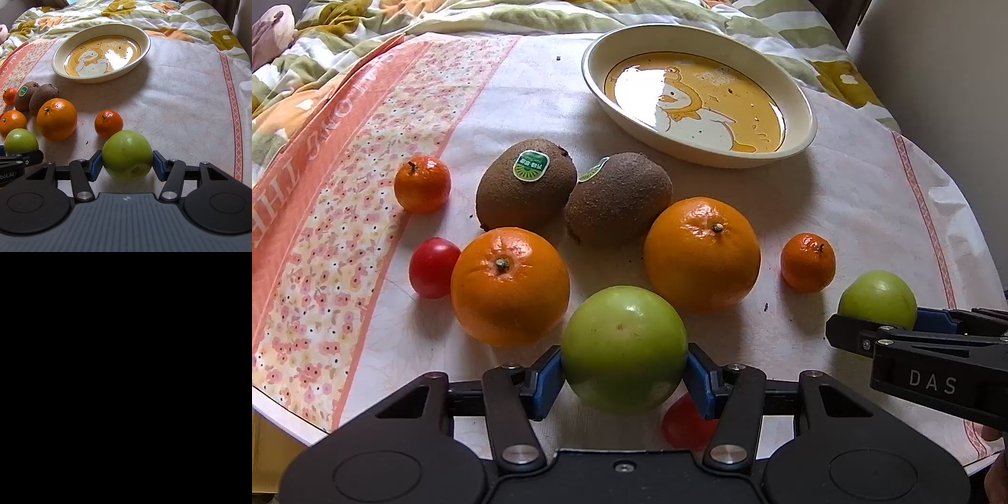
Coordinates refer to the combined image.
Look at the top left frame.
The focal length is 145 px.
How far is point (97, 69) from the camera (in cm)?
25.7
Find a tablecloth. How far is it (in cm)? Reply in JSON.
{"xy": [182, 108], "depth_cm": 20.9}
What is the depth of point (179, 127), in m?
0.195
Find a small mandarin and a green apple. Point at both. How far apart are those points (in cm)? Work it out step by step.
Small mandarin: at (108, 124), depth ≈ 17.5 cm
Green apple: at (127, 155), depth ≈ 11.4 cm
Gap across the image ≈ 3.2 cm
Depth gap = 17.5 - 11.4 = 6.1 cm
Total distance = √(gap across the image² + depth gap²) = √(3.2² + 6.1²) = 6.9 cm
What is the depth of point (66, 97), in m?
0.240
